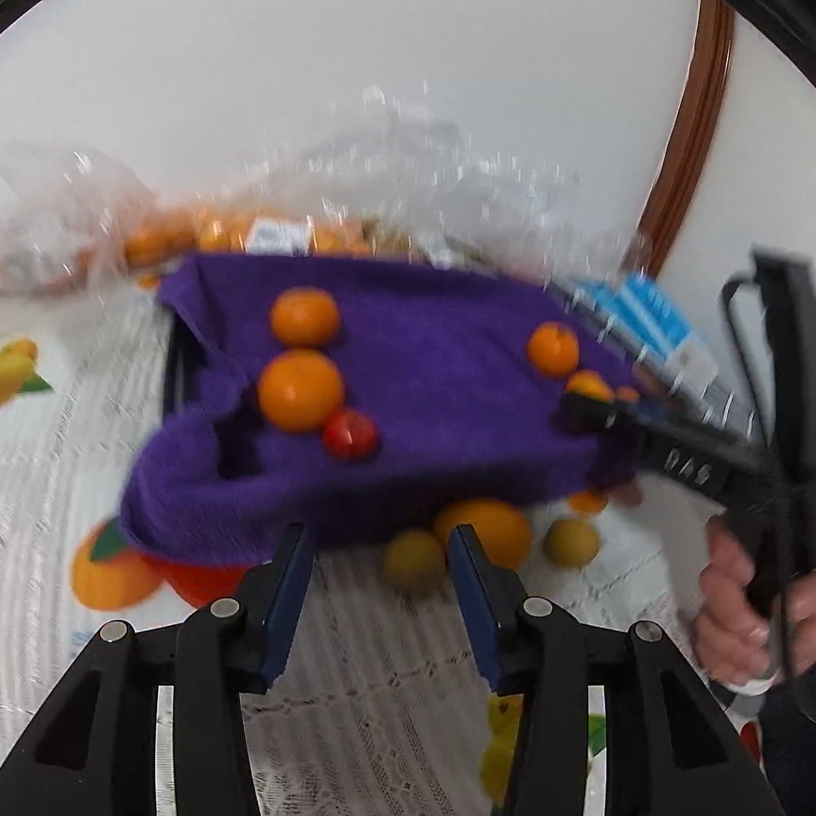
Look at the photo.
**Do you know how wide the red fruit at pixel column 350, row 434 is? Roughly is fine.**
roughly 2 centimeters

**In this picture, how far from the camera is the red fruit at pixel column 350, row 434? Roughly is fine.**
Roughly 16 centimeters.

